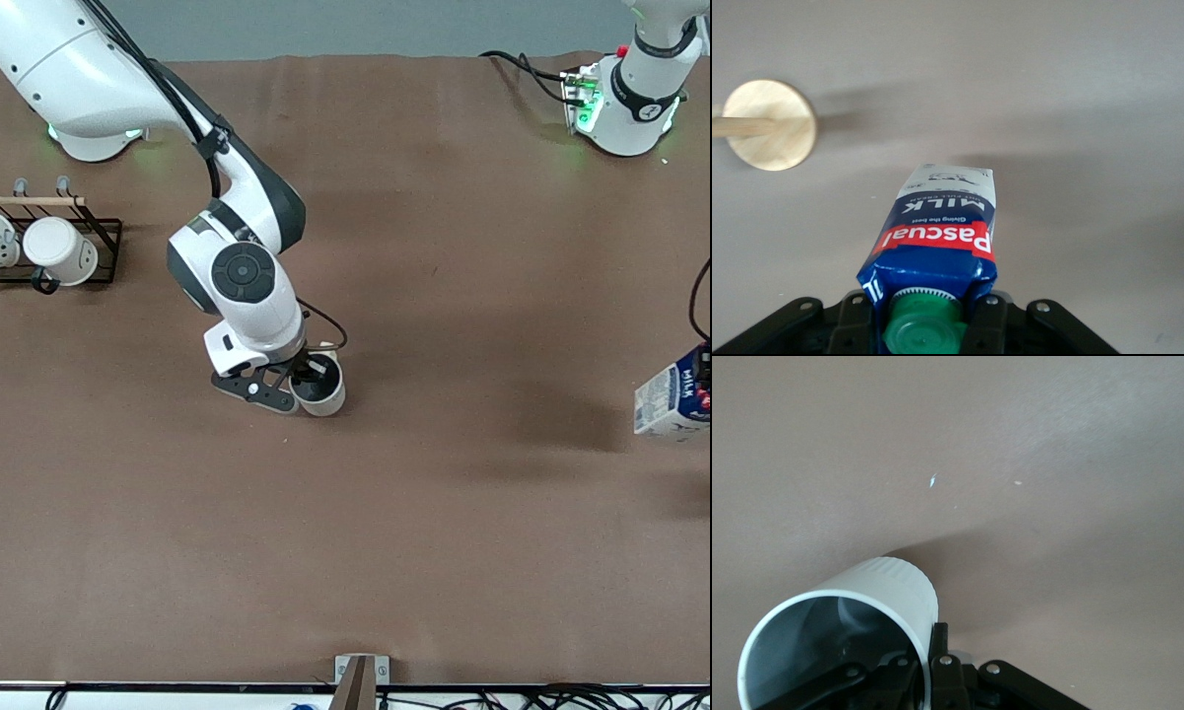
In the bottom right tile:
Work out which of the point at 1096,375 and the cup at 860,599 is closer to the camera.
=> The cup at 860,599, by the look of it.
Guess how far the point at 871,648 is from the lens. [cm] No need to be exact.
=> Its depth is about 20 cm.
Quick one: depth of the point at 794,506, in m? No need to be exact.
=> The camera is 0.22 m from the point at 794,506.
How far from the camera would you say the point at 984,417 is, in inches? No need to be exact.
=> That's 8 in.
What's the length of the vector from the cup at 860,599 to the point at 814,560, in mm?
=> roughly 117 mm
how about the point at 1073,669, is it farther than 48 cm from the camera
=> No.
